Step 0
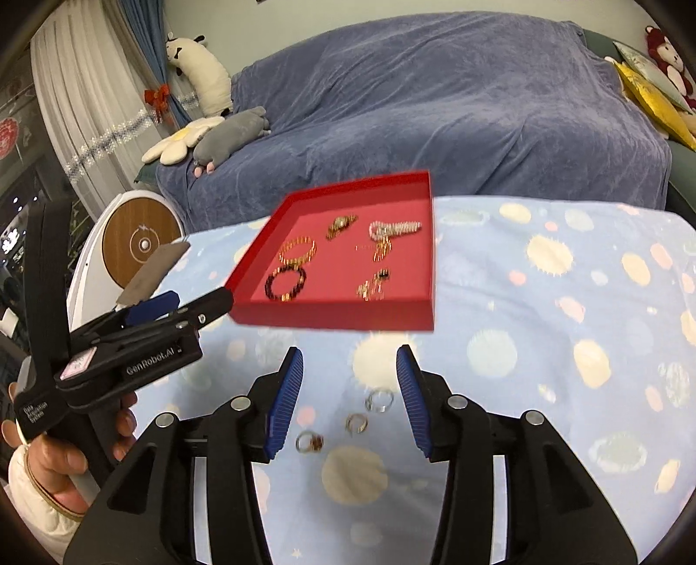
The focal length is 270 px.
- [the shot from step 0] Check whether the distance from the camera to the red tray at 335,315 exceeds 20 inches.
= no
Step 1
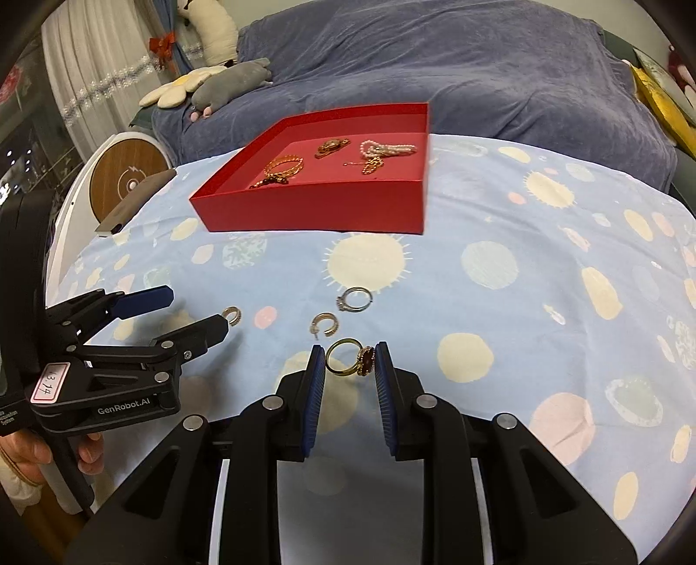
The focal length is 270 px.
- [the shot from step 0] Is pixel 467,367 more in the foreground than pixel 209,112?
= yes
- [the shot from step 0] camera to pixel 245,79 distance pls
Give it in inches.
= 47.2
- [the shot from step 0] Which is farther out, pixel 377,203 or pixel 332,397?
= pixel 377,203
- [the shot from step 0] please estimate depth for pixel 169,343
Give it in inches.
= 4.1
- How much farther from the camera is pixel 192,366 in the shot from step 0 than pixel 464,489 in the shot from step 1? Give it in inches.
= 9.8
